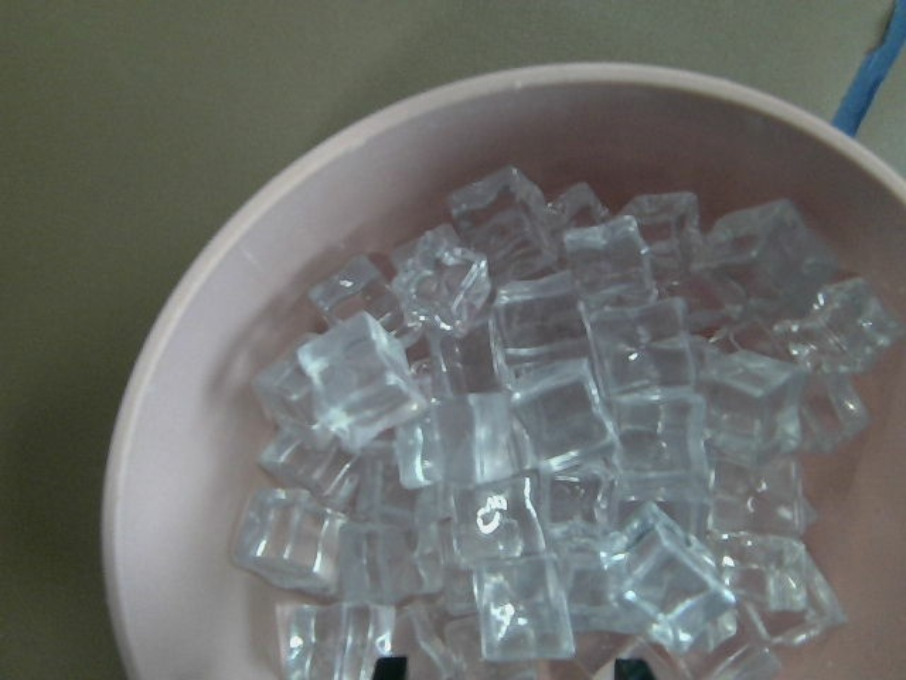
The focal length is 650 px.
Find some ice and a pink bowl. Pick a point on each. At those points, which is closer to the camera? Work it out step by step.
Ice: at (288, 541), depth ≈ 18.5 cm
Pink bowl: at (624, 128), depth ≈ 14.5 cm
Compare the depths: 14.5 < 18.5
Answer: pink bowl
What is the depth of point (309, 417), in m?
0.173
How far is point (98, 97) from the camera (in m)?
0.212
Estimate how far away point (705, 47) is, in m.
0.221
